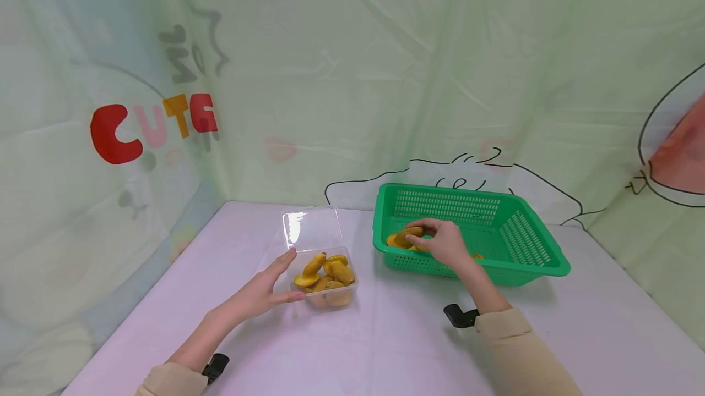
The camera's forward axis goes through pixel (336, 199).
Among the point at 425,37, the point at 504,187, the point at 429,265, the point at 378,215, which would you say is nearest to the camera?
the point at 425,37

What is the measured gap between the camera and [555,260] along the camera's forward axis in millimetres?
476

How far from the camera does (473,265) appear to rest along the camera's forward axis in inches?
15.77

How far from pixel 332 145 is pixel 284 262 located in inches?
13.30

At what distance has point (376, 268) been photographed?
591 mm

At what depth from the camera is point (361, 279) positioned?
0.568m

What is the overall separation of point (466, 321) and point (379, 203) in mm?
316

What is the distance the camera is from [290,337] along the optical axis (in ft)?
1.492

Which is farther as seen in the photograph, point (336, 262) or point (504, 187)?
point (504, 187)

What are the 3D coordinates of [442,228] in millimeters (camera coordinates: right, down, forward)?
(180, 55, 446)

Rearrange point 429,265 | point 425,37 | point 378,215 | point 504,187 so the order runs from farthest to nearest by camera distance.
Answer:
point 504,187 > point 378,215 > point 429,265 > point 425,37

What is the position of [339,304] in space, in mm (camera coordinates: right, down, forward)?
(5, 223, 502)

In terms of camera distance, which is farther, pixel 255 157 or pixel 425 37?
pixel 255 157

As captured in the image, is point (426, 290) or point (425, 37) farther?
point (426, 290)

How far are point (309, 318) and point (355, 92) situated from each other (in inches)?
19.83

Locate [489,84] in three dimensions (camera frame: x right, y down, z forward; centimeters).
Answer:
(28.3, -23.4, 48.7)

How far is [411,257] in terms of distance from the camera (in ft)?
1.723

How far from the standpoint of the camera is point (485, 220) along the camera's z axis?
0.692 metres

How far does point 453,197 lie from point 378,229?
268mm

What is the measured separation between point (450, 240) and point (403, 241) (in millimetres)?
112

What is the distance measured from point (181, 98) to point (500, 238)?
82.0 cm

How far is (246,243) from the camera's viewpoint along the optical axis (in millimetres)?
653

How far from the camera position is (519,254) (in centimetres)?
58.1
